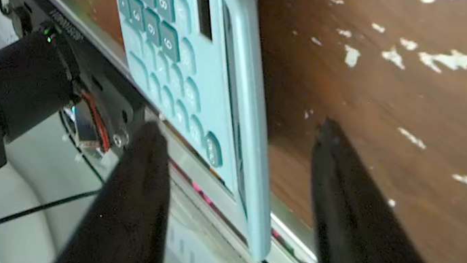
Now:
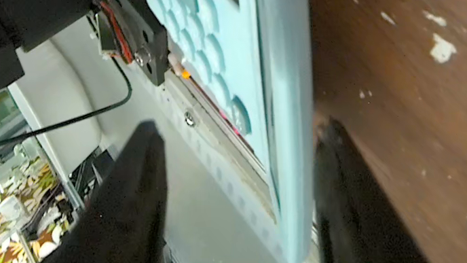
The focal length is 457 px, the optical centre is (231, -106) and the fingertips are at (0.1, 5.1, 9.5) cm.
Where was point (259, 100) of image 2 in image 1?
[229, 126]
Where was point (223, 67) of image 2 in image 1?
[199, 107]
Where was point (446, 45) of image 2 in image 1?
[353, 52]
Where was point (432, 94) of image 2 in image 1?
[351, 97]
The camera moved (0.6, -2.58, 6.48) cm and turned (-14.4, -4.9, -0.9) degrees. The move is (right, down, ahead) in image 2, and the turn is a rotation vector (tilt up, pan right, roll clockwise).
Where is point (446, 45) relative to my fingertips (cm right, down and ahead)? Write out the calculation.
Same point in image 1: (353, 52)
Lens distortion: small
Corrected for the turn = (353, 52) rotated by (14.4, 4.9, 0.9) degrees = (387, -64)
Shift in y = -64 - 45 = -109 px
Pixels from centre = -64 - (-106) = 42 px
Depth = (focal length × move down - pixels from centre × move ahead) / shift = (457 × (-2.58) - 42 × 6.48) / (-109) = (-1179.06 - 272.16) / (-109) = -1451.22 / (-109) = 13.3 cm
Right of the camera ≈ 6.2 cm
Down from the camera ≈ 4.1 cm
Offset = (right, down, depth) - fingertips = (6.2, 4.1, 13.3) - (0.1, 5.1, 9.5) = (6.1, -1.0, 3.8) cm
Between the fingers? no
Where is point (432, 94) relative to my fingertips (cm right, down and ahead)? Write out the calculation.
Same point in image 1: (351, 97)
Lens distortion: small
Corrected for the turn = (351, 97) rotated by (14.4, 4.9, 0.9) degrees = (381, -24)
Shift in y = -24 - 94 = -118 px
Pixels from centre = -24 - (-106) = 82 px
Depth = (focal length × move down - pixels from centre × move ahead) / shift = (457 × (-2.58) - 82 × 6.48) / (-118) = (-1179.06 - 531.36) / (-118) = -1710.42 / (-118) = 14.5 cm
Right of the camera ≈ 6.4 cm
Down from the camera ≈ 5.9 cm
Offset = (right, down, depth) - fingertips = (6.4, 5.9, 14.5) - (0.1, 5.1, 9.5) = (6.3, 0.8, 5.0) cm
Between the fingers? no
